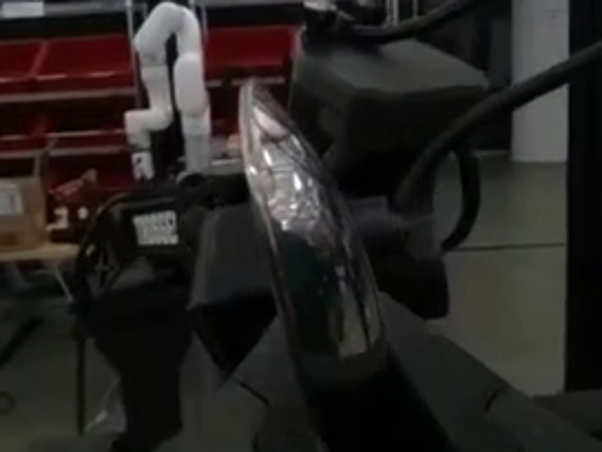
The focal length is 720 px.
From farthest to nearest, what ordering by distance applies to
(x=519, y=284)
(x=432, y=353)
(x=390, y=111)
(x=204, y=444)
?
1. (x=519, y=284)
2. (x=390, y=111)
3. (x=432, y=353)
4. (x=204, y=444)

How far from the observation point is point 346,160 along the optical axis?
23.6 cm

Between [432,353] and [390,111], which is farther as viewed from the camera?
[390,111]

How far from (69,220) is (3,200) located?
28.4 centimetres

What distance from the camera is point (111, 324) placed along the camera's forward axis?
530 millimetres

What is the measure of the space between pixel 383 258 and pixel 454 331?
11.856ft

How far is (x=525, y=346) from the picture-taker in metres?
3.436

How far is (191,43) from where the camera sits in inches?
96.89

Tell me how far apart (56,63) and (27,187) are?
194.2 centimetres

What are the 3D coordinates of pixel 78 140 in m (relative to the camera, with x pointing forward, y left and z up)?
(4.246, 1.328, 0.510)

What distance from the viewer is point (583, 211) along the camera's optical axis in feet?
1.796

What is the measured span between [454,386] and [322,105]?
17.5cm

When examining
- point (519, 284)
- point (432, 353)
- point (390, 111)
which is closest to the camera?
point (432, 353)

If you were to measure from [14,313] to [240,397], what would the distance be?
4.417 metres

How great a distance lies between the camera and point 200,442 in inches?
2.51

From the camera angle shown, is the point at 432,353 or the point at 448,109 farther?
the point at 448,109

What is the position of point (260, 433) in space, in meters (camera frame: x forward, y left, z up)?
(0.065, 0.004, -0.019)

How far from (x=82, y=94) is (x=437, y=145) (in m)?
4.292

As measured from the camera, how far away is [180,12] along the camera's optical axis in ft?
8.015

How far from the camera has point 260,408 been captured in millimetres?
69

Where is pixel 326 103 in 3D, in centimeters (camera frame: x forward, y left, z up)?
(23.8, -0.8, 4.1)

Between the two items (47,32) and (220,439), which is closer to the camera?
(220,439)

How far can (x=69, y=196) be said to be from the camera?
110.38 inches
